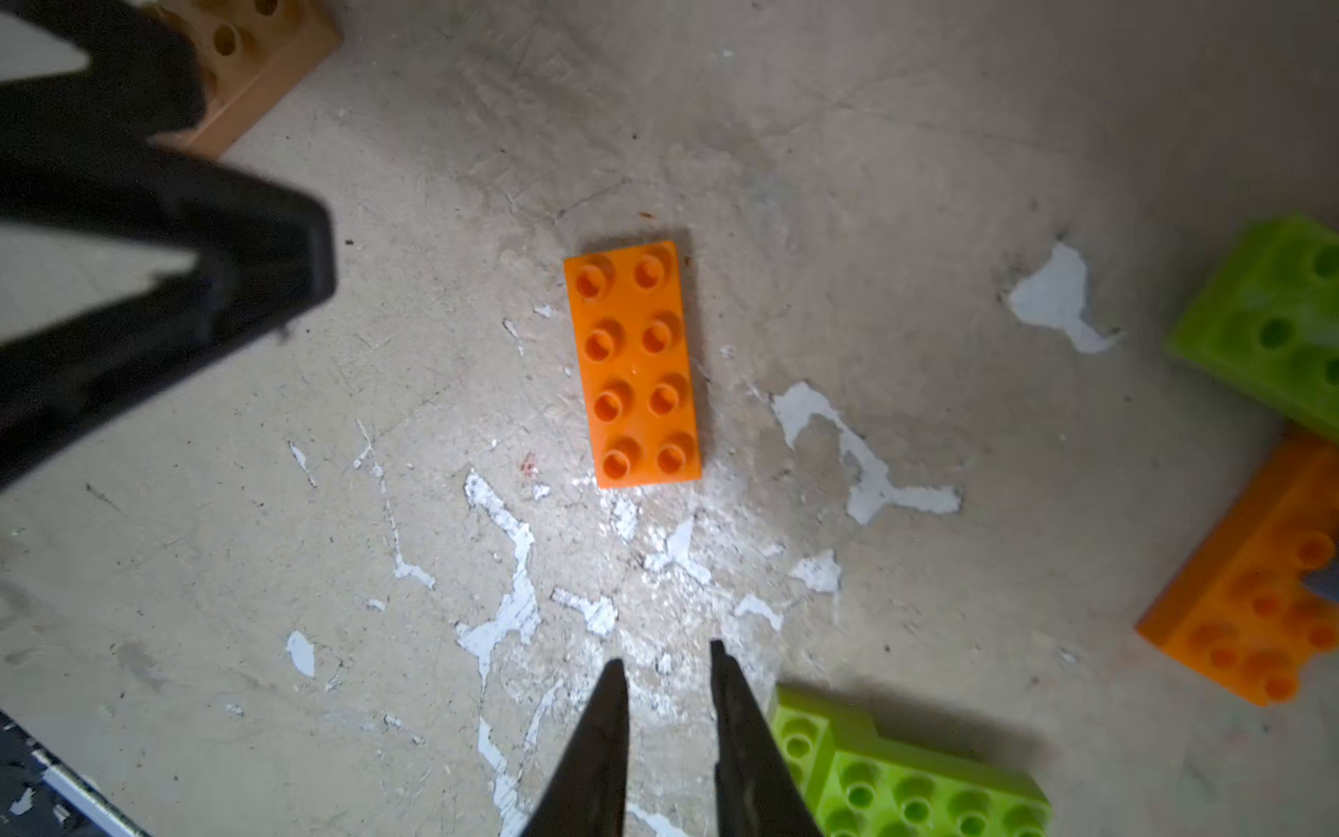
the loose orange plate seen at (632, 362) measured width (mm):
32
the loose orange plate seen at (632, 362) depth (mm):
134
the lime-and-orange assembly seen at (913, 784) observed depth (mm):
137
